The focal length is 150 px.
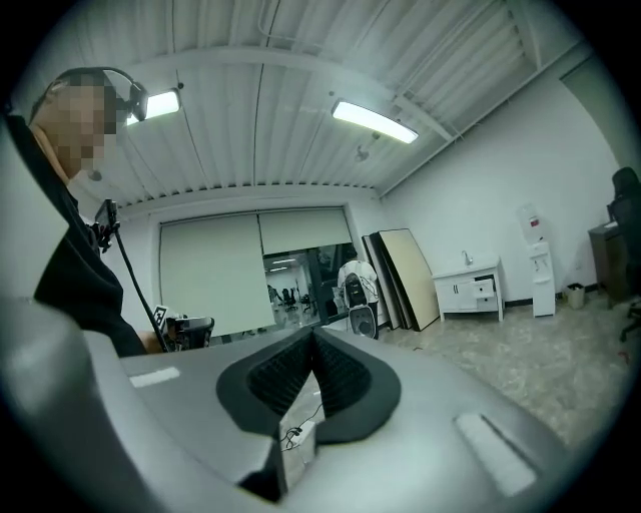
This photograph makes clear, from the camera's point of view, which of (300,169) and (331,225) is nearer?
(300,169)

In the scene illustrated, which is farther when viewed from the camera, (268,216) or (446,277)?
(268,216)

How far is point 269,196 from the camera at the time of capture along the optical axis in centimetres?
248.5

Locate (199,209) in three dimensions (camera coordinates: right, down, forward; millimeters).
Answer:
(-1931, -733, 2106)

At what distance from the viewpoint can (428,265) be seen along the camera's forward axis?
2667 mm

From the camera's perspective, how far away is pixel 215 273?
217.8cm

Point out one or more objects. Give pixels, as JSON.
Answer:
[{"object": "sink cabinet", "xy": [471, 289]}]

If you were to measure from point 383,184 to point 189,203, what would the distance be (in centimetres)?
390.7

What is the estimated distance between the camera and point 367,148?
81.85 inches

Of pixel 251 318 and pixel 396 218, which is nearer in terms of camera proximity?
pixel 251 318

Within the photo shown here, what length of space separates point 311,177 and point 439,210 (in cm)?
245.3

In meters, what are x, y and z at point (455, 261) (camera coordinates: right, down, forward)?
(2.484, 0.125, 2.152)

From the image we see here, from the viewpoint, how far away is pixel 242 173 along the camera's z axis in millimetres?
2050

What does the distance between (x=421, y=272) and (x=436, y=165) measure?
6.693 feet

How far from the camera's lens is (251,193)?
7.804ft

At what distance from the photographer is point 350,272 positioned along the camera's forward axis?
2.13 m

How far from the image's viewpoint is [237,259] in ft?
7.69

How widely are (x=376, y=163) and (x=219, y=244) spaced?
3.14m
